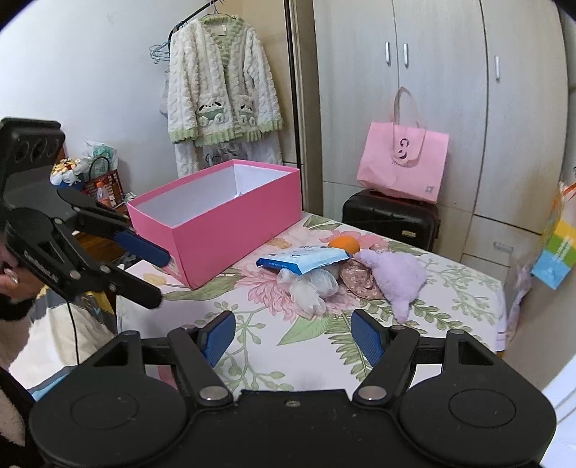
1. Need depth of the point at (240, 188) from the camera. Use centimeters. Roughly is fine. Return JSON.
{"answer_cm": 64}
2. What is the Euclidean distance between the orange ball at pixel (345, 244) and the floral cloth at pixel (358, 275) (centimeters)? Roughly is fine. Return JSON.
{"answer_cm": 5}
3. Depth-wise, how much farther is the pink tote bag at pixel (403, 162) than the orange ball at pixel (345, 244) (centimeters)? Roughly is fine. Return JSON.
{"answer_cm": 48}
4. Next, the distance between the pink box at pixel (230, 230) and the black suitcase at pixel (390, 215). Use centimeters. Roughly is fine. Return JSON.
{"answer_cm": 65}
5. Measure the robe at pixel (223, 94) to the blue wipes pack at pixel (306, 259), straight line. Use centimeters. Roughly is fine. Return JSON.
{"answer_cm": 103}
6. Which is the more faraway one, the point at (336, 97) or the purple plush at pixel (400, 279)? Return JSON.
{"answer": "point at (336, 97)"}
7. what is distance of the floral cloth at pixel (358, 275) to the camera
Use centimeters. Roughly is fine. Return JSON.
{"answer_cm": 35}
8. What's the distance from my viewpoint to the blue wipes pack at pixel (306, 259) (centimeters)? Roughly is fine. Return JSON.
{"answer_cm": 33}
